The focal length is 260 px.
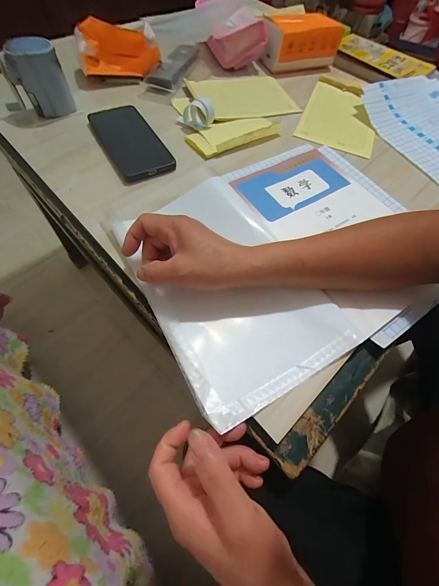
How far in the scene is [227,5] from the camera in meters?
0.519

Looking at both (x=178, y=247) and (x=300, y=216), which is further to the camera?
(x=300, y=216)

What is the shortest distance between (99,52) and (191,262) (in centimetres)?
48.2

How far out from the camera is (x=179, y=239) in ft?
0.796

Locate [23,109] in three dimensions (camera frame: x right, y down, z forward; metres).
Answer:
(-0.303, -0.283, 0.407)

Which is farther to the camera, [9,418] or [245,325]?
[9,418]

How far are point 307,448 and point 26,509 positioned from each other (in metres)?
0.360

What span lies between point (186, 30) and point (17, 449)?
0.795 m

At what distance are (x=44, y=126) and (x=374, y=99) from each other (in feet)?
1.848

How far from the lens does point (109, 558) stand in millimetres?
378

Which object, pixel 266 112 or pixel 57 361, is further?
pixel 57 361

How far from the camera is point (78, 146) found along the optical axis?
391 mm

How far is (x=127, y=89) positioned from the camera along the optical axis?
1.555 feet

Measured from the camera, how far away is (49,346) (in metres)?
0.803

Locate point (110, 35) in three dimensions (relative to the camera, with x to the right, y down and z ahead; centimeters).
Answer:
(-18.5, -43.6, 44.5)

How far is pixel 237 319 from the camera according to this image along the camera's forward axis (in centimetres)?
27.3

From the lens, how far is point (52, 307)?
0.848 metres

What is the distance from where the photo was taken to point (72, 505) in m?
0.394

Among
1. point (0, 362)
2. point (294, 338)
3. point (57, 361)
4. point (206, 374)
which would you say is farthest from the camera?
point (57, 361)

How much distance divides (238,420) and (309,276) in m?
0.148

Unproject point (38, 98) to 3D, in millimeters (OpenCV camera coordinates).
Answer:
(-267, -286, 387)

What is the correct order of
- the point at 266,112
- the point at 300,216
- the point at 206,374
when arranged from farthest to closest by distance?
the point at 266,112
the point at 300,216
the point at 206,374

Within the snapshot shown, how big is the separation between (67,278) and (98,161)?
61.6cm
